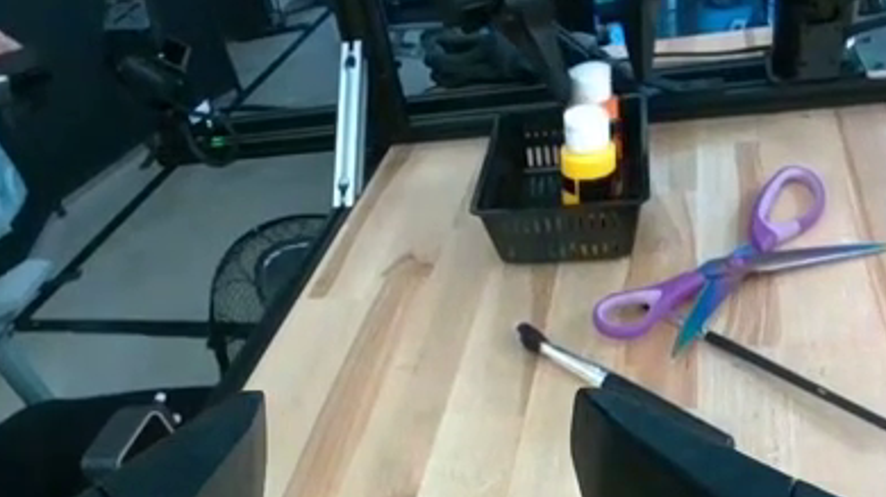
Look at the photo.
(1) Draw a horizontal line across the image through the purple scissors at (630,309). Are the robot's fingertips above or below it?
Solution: In the image, the robot's fingertips are below the purple scissors at (630,309).
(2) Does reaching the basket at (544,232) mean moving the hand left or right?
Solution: It's right for the basket.
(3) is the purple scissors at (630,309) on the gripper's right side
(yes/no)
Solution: yes
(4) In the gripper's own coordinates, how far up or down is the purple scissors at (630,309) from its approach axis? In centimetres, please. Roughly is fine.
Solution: Go 10 centimetres down.
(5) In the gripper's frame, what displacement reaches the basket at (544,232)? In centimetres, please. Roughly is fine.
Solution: It's 10 centimetres to the right, 7 centimetres down and 38 centimetres forward in the gripper's frame.
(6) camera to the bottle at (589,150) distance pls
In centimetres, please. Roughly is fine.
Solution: The depth is 45 centimetres.
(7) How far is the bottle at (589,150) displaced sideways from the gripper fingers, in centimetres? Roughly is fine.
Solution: That's 12 centimetres to the right.
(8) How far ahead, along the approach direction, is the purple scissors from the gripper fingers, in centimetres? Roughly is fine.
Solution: Around 32 centimetres to go.
